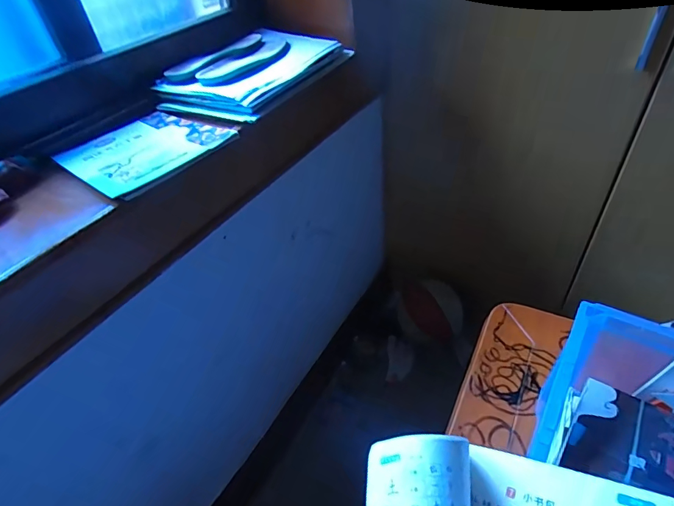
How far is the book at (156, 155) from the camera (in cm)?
58.7
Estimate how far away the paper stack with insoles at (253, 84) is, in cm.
72.9
